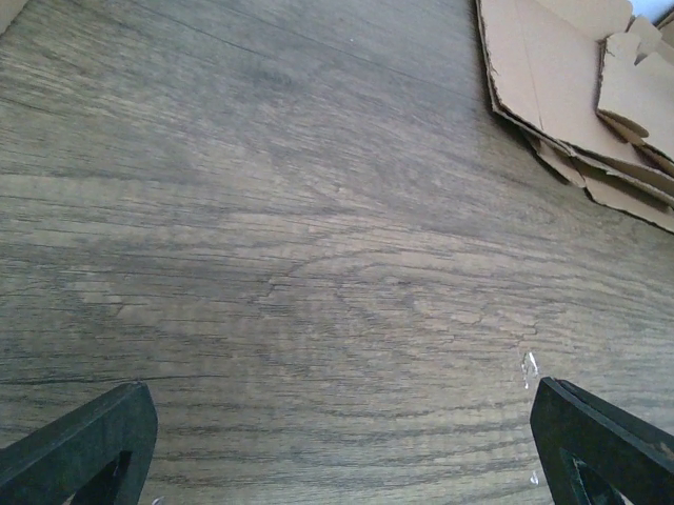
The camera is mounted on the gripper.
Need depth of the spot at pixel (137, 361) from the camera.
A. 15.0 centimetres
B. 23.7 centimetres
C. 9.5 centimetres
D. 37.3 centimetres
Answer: A
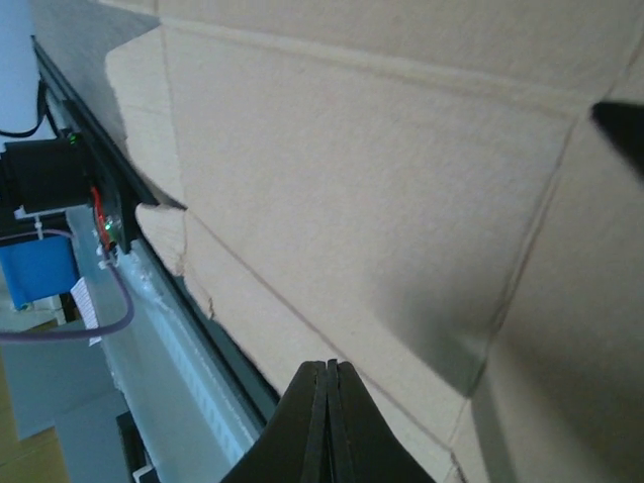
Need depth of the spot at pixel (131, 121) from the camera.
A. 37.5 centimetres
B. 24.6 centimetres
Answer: B
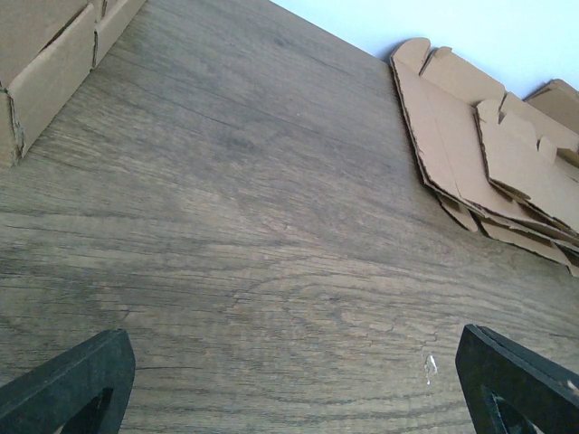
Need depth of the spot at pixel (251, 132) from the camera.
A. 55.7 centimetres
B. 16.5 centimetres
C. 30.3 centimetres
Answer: C
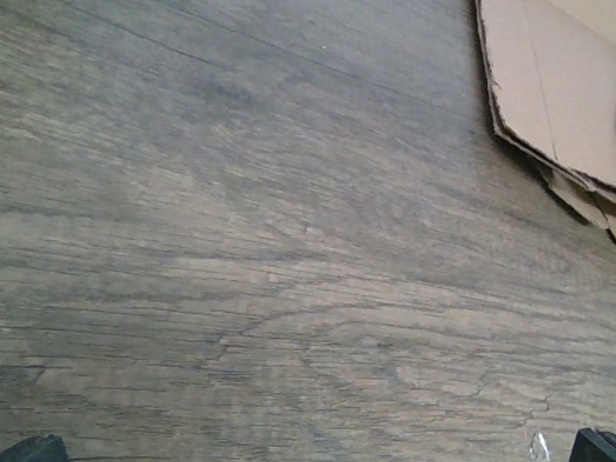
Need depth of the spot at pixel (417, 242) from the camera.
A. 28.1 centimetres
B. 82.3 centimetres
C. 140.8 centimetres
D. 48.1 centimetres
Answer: A
